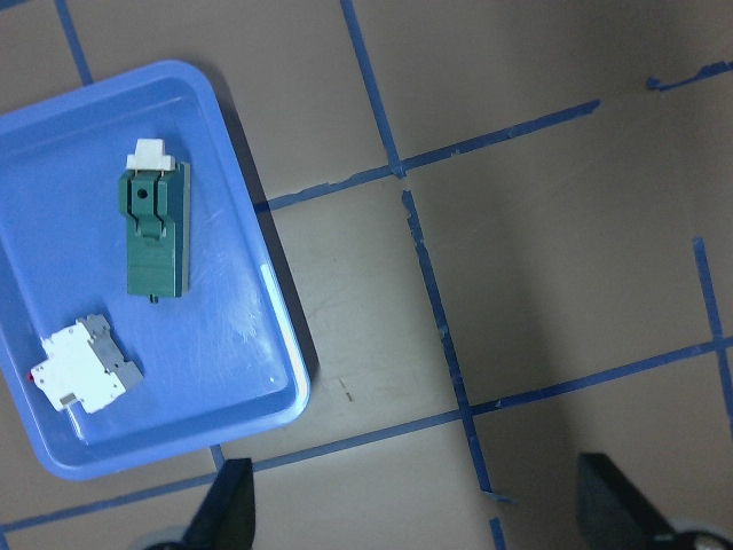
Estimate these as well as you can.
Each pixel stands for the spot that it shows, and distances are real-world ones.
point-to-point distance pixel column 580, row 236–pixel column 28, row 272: 0.503 meters.
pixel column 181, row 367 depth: 0.496 meters.
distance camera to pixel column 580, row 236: 0.473 meters.
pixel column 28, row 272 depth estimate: 0.485 meters.
